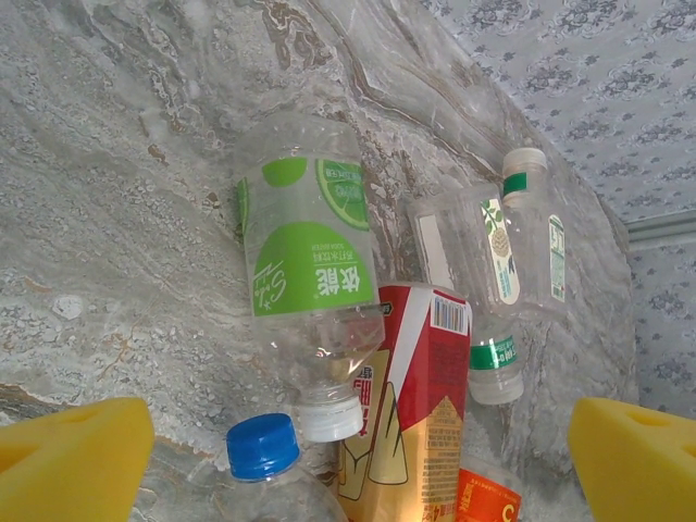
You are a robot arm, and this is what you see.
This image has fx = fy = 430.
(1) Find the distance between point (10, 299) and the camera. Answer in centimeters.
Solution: It's about 16.4cm away.
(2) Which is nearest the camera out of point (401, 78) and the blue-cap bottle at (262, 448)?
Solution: The blue-cap bottle at (262, 448) is nearer.
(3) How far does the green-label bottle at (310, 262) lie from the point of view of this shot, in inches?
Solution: The camera is 7.7in from the green-label bottle at (310, 262).
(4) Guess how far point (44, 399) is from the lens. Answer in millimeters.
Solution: Looks like 167mm.
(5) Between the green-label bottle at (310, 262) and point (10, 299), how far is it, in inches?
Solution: I'd say 4.7in.
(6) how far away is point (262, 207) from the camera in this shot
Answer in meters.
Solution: I'd estimate 0.206m.
